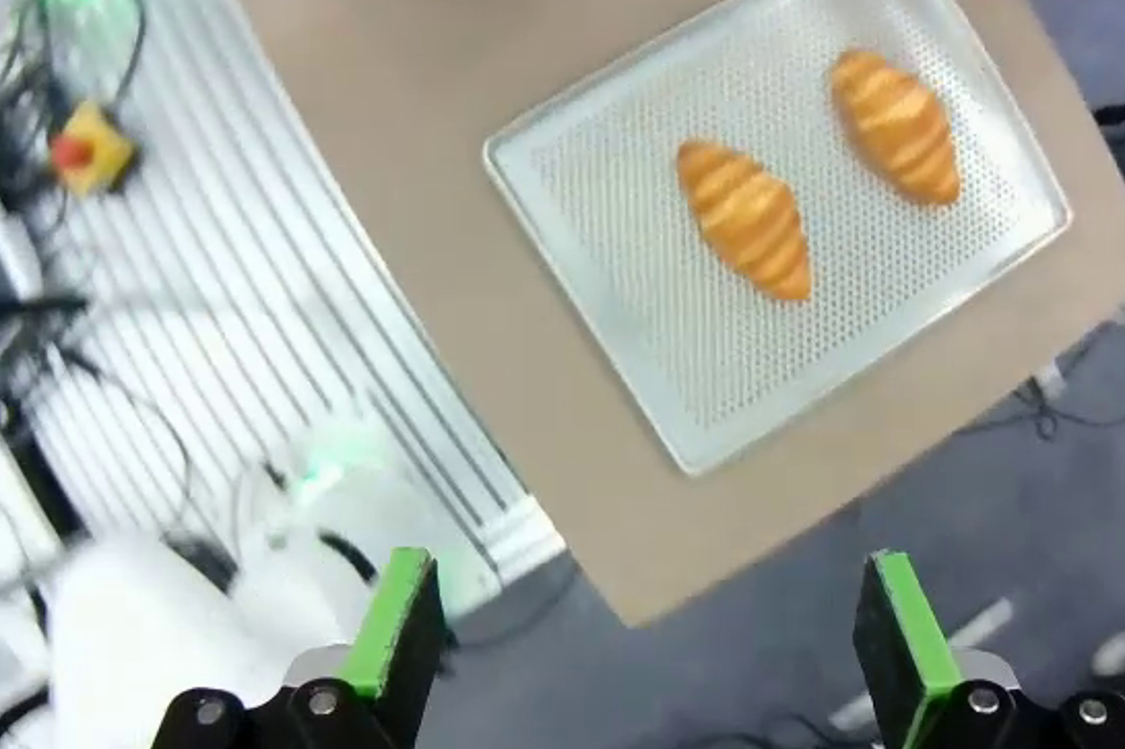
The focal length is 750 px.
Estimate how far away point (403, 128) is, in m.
0.543
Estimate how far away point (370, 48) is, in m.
0.535
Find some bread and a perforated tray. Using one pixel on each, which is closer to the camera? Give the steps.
Bread: at (748, 217), depth ~ 52.2 cm
Perforated tray: at (721, 362), depth ~ 57.8 cm
Compare the depths: 52.2 < 57.8
Closer: bread
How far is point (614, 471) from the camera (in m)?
0.583
